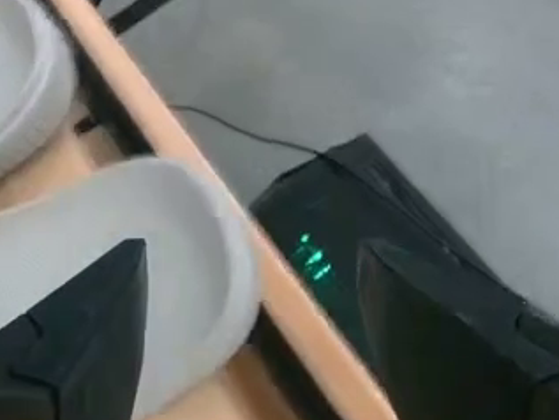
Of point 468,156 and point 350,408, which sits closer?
point 350,408

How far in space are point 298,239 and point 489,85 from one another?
83.0cm

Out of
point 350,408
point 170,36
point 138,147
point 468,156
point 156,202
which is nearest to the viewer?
point 156,202

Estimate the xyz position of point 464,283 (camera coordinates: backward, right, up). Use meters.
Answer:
(-0.089, 0.027, -0.010)

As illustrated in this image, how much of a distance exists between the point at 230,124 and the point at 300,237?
0.72 m

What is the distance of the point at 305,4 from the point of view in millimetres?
1474

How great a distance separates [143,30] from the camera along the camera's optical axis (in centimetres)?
151.0

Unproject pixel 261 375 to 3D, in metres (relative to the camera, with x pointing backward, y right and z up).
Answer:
(-0.342, -0.011, -0.095)

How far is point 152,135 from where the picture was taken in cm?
39.5

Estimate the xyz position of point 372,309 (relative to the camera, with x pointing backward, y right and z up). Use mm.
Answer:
(-102, 16, -17)

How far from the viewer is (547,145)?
126.8cm

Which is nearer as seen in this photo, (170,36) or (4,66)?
(4,66)

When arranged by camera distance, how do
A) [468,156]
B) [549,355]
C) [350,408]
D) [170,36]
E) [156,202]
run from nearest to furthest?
[549,355], [156,202], [350,408], [468,156], [170,36]

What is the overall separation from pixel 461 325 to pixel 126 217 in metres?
0.14

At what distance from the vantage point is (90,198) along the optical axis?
7.83 inches

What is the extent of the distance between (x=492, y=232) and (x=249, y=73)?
2.168 ft

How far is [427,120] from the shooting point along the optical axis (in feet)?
4.32

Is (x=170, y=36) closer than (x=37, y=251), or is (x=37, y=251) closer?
(x=37, y=251)

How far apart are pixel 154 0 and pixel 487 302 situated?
162.1 cm

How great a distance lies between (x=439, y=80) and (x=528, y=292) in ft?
1.64

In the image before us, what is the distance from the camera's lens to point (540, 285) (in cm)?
117.0

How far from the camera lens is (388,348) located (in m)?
0.10

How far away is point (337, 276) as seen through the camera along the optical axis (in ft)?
2.24
